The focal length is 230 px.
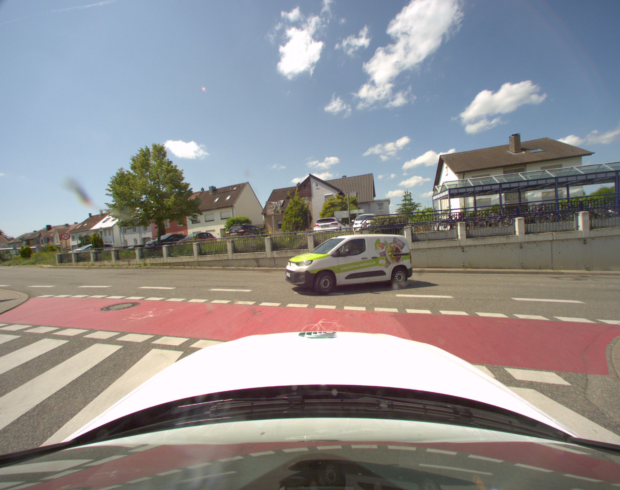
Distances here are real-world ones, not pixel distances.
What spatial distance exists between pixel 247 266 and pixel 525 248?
14.5 meters

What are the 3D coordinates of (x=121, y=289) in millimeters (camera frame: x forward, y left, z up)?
(8285, 6890, -1606)

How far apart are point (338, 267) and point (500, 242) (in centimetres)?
929

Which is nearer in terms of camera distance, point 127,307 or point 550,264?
point 127,307

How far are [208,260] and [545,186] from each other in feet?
70.1

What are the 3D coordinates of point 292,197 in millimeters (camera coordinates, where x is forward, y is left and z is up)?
(34592, 3210, 6766)

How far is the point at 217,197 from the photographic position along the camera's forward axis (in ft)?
143

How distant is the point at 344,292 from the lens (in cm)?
710

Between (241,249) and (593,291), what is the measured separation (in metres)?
14.8

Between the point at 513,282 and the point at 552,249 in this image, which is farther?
the point at 552,249

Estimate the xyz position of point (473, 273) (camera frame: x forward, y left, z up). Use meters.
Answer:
(10.91, -7.49, -1.40)

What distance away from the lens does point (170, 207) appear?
17.6 metres

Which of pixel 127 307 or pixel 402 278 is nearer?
pixel 127 307

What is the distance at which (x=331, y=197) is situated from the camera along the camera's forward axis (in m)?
28.5

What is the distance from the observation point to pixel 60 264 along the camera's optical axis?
1982 centimetres

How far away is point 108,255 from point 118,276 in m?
11.2

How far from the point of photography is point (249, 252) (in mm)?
14214

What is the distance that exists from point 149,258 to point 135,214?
3914mm

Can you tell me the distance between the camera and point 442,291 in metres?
7.12

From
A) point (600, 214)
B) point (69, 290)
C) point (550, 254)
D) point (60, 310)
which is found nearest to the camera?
point (60, 310)

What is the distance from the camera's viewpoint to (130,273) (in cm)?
1343

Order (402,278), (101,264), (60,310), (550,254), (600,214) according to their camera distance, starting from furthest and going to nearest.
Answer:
(101,264)
(600,214)
(550,254)
(402,278)
(60,310)

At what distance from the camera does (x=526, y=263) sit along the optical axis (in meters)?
11.2
